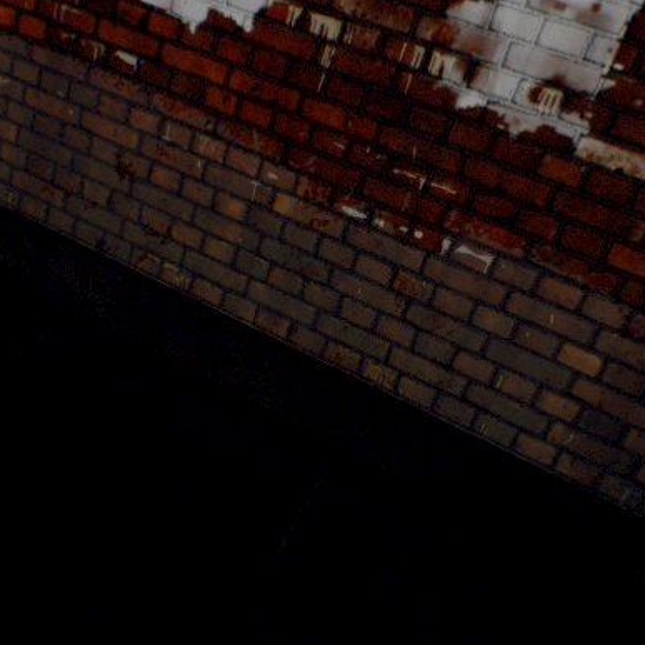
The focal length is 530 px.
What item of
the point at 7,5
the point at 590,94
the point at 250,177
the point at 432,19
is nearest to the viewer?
the point at 590,94

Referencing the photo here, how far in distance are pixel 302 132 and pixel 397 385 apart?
3.30 feet

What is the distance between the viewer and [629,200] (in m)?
1.55

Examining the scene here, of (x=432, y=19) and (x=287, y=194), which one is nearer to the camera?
(x=432, y=19)

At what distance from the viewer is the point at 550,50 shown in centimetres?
154

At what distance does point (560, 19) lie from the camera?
1.51 m

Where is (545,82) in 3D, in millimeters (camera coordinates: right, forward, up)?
(705, 1570, 758)

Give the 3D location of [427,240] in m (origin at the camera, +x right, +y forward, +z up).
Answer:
(0.38, 1.84, 0.29)

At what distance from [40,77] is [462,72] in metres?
1.79

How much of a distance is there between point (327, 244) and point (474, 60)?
809mm

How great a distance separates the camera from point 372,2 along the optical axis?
1726 mm

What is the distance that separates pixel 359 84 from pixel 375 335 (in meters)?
0.91

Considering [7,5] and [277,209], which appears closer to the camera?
[277,209]

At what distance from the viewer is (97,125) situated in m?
2.29

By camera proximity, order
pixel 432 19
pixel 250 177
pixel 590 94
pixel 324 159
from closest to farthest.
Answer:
pixel 590 94, pixel 432 19, pixel 324 159, pixel 250 177

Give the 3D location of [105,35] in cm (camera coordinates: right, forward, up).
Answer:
(-85, 217, 115)

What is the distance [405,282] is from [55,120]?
5.47 ft

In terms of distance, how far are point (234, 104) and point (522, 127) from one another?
3.50ft

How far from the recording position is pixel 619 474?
176 centimetres

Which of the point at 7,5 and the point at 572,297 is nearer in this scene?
the point at 572,297

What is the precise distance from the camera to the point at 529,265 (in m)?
1.72

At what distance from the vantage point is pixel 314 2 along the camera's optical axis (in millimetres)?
1805

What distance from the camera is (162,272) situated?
2330 millimetres
